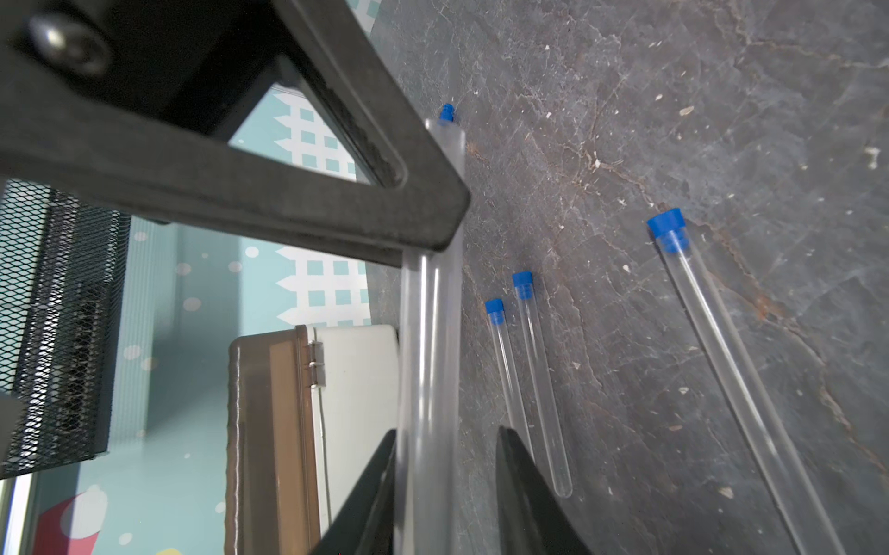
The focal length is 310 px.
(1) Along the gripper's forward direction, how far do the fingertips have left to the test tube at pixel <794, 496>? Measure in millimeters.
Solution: 18 mm
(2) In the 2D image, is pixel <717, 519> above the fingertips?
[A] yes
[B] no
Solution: B
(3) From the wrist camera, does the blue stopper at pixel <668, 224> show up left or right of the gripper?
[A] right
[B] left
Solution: A
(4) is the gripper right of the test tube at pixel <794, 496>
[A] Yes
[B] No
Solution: B
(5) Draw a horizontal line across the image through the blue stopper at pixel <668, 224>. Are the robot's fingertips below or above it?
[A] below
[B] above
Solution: A
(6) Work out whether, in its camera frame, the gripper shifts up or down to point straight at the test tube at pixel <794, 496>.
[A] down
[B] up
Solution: A
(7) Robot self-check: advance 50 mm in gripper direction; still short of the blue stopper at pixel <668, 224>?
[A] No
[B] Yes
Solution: B
